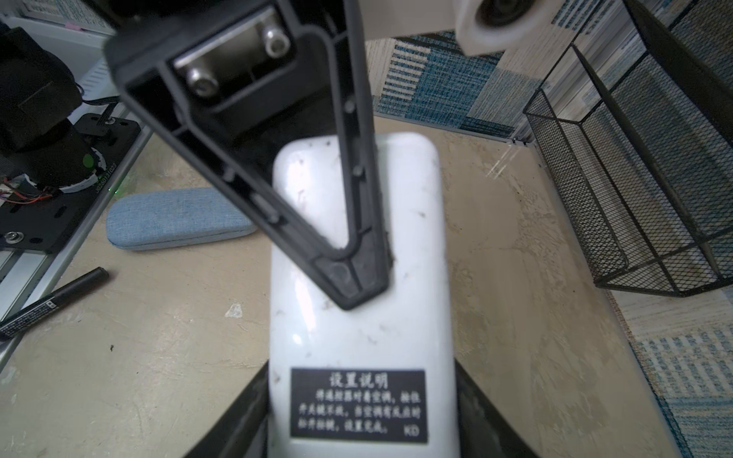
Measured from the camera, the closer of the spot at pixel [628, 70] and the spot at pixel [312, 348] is the spot at pixel [312, 348].
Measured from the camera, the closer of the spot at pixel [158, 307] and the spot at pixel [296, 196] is the spot at pixel [296, 196].
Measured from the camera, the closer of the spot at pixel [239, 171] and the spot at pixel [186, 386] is the spot at pixel [239, 171].
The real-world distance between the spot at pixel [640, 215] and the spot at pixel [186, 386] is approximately 62.4 centimetres.
